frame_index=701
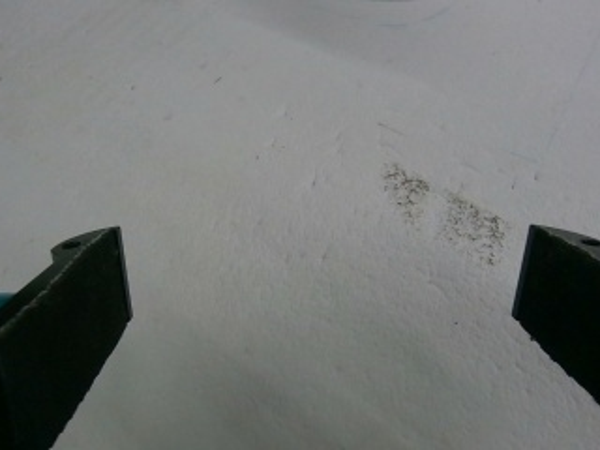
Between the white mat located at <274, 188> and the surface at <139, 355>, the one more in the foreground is the surface at <139, 355>.
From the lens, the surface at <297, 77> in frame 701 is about 200 millimetres away.
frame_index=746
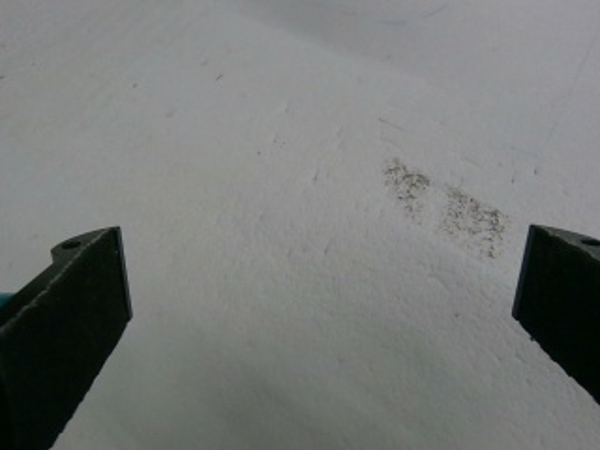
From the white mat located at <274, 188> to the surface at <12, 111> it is 148 millimetres.
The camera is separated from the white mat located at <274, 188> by 167 millimetres.
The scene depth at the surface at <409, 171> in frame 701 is 168 millimetres.
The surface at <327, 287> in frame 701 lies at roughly 144 millimetres from the camera.
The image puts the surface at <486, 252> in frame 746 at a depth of 149 millimetres.
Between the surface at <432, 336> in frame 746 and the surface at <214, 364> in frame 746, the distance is 72 millimetres.
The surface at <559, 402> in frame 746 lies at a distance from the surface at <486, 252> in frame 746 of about 50 millimetres.
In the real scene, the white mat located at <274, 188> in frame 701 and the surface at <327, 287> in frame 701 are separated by 48 millimetres, point to point.
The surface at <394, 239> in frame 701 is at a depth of 153 millimetres.
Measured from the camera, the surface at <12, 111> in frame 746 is 200 millimetres away.
